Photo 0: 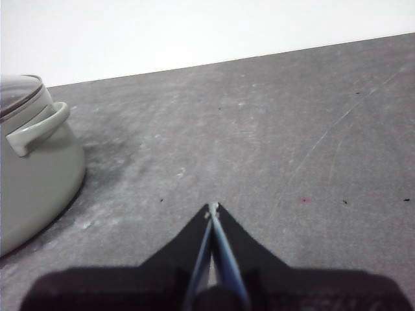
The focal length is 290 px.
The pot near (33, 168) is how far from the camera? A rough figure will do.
About 30 cm
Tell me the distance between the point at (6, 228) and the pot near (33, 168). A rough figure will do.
About 6 cm
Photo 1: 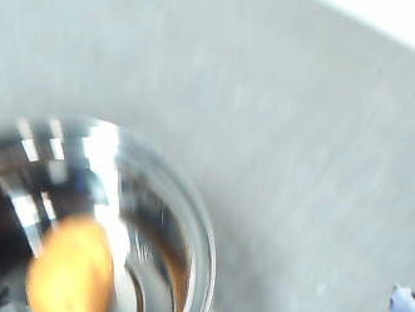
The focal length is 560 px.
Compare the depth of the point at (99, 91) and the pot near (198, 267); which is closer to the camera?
The pot near (198, 267)
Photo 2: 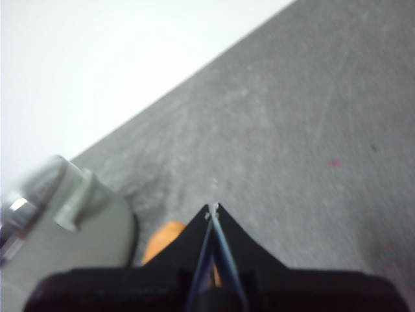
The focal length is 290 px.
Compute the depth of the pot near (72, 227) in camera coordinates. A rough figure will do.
About 32 cm
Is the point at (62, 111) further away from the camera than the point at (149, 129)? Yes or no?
Yes
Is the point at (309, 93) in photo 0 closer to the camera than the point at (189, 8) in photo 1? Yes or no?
Yes
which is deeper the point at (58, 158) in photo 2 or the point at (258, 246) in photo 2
The point at (58, 158) in photo 2
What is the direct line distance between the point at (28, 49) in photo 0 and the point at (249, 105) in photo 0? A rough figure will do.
About 73 cm
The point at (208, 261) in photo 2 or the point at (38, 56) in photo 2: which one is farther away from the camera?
The point at (38, 56) in photo 2
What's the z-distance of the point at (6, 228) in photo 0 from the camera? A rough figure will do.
About 28 cm
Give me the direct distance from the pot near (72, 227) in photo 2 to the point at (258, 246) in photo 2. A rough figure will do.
About 28 cm
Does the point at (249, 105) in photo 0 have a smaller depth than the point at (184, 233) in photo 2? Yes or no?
No
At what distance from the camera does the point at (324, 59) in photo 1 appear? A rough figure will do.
About 71 cm
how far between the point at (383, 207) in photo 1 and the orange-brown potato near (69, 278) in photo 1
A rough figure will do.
About 34 cm
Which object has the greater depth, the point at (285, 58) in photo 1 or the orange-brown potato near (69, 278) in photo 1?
The point at (285, 58) in photo 1
